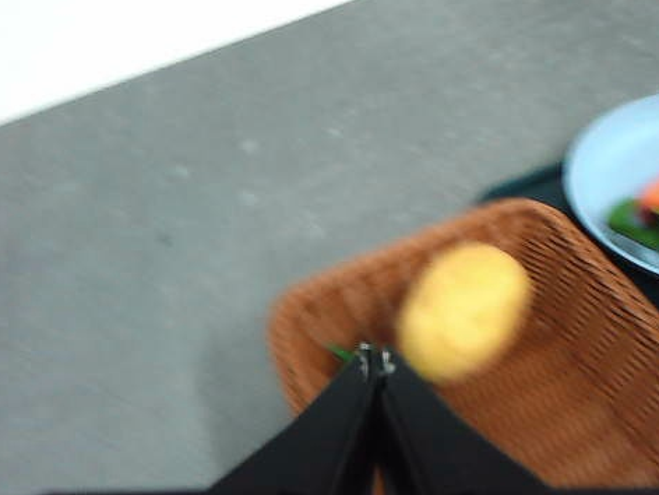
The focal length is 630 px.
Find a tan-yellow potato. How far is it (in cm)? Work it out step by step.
Location: (464, 312)
Edges: (420, 275), (504, 349)
Size in pixels = sqrt((504 - 420)**2 + (349 - 275)**2) = 112 px
True size ~ 6.4 cm
Depth = focal length * true size / size in pixels = 630 * 6.4 / 112 = 36.0 cm
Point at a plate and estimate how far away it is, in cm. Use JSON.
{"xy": [647, 137], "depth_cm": 51.5}
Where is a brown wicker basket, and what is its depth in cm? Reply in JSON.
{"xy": [609, 403], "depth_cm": 36.3}
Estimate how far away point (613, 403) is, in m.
0.359
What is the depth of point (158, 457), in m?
0.399
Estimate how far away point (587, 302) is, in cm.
37.3
